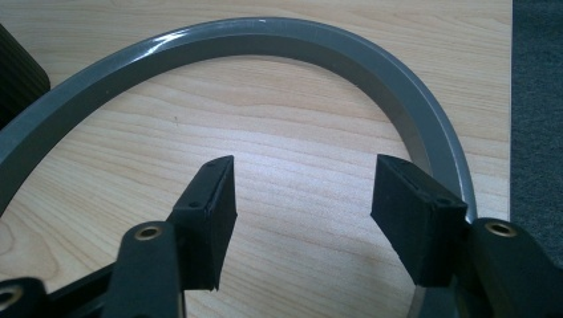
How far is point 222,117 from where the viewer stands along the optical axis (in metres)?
0.179

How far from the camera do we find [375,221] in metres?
0.125

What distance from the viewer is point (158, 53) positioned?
20.6 centimetres

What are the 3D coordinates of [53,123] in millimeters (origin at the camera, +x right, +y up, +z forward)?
(-148, 24, 186)

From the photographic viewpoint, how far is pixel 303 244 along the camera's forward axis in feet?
0.411

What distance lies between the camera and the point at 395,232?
0.281ft

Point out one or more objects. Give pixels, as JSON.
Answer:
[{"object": "grey ring", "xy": [279, 40]}]

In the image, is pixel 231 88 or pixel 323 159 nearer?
pixel 323 159

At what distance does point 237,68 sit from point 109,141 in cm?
9.7

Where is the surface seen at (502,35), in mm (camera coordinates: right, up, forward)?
(138, 78, 178)

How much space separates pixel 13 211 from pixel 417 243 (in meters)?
0.208

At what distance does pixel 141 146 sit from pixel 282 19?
0.124 m

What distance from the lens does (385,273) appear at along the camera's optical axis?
0.371 feet

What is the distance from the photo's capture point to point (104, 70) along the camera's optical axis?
0.651ft

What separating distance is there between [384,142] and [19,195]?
21.2 centimetres

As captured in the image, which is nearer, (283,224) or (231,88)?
(283,224)

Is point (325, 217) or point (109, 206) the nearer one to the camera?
point (325, 217)

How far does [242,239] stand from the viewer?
131mm
